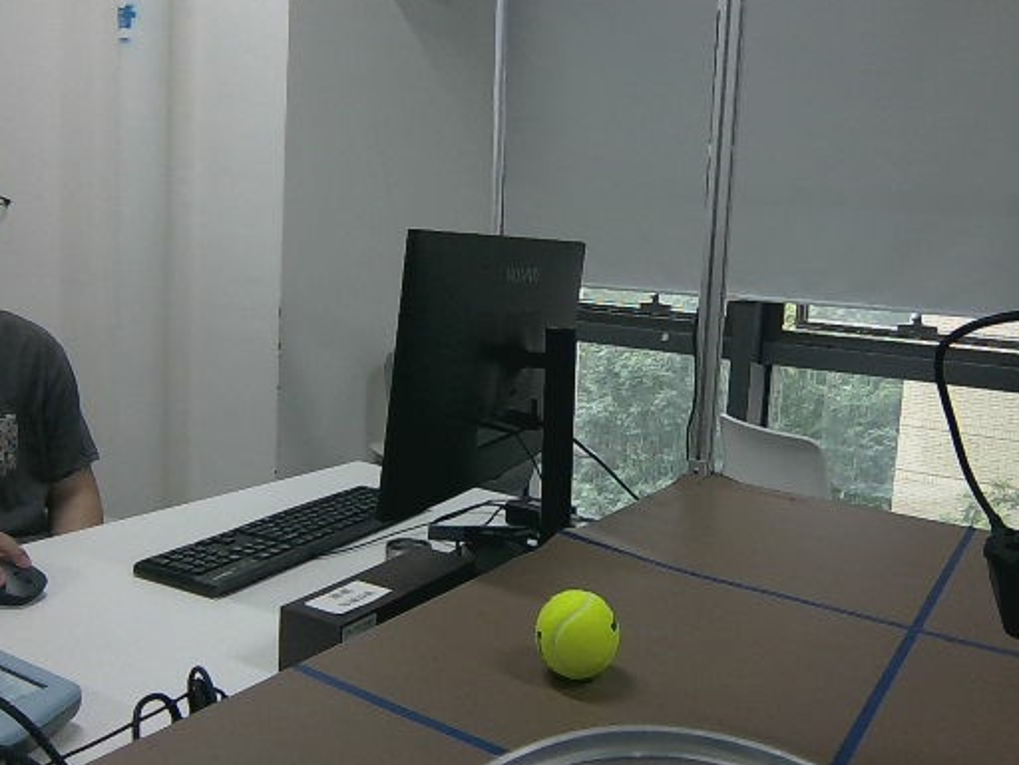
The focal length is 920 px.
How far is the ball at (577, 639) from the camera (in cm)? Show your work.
Physical size ≈ 6.7 cm
Edges: (577, 590), (577, 680)
Apparent size = 680 - 590 = 90 px
Depth = focal length × physical size / apparent size = 920 × 6.7 / 90 = 68.5 cm
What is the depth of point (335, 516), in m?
1.360
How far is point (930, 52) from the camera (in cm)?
237.1
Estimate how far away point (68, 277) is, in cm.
237.1
